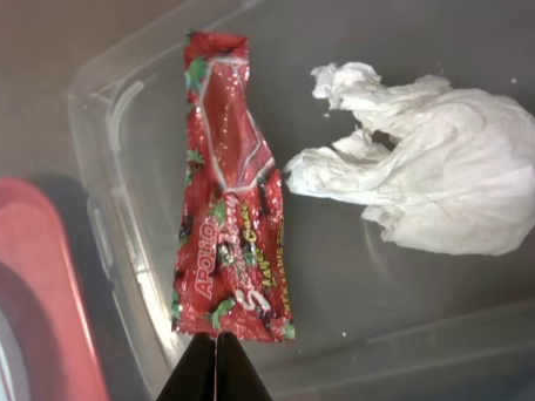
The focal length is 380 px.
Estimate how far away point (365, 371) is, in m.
0.16
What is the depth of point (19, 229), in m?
0.23
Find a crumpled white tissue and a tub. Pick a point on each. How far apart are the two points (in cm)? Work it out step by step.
Crumpled white tissue: pixel (441, 164), depth ~ 12.6 cm
Tub: pixel (500, 340), depth ~ 14.5 cm
Difference across the image ~ 7.4 cm
Depth difference = 14.5 - 12.6 = 1.9 cm
Distance = sqrt(difference across the image**2 + depth difference**2) = sqrt(7.4**2 + 1.9**2) = 7.6 cm
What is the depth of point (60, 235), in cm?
20.7
